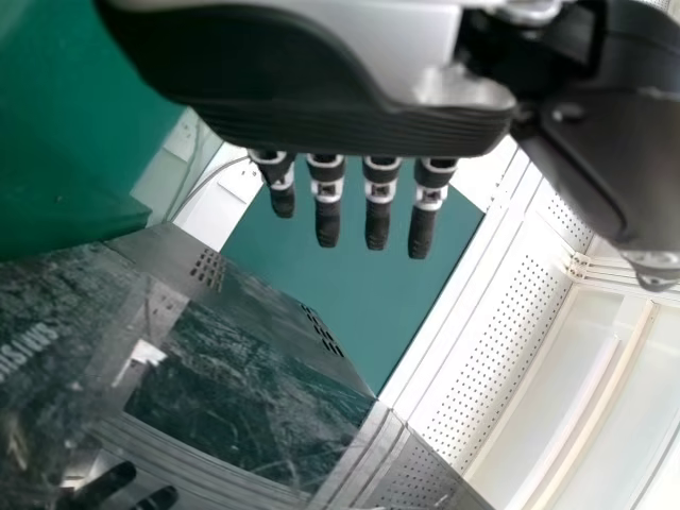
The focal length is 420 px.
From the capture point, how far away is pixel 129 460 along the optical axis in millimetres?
107

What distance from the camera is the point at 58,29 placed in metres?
0.135

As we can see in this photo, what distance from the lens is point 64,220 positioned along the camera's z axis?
9.16 inches

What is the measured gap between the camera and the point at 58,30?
136 mm

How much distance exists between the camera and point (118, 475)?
0.098m

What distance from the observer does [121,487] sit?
0.311 feet

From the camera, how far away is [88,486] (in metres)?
0.087

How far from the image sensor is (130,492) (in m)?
0.095

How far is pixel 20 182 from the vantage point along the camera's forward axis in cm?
16.2
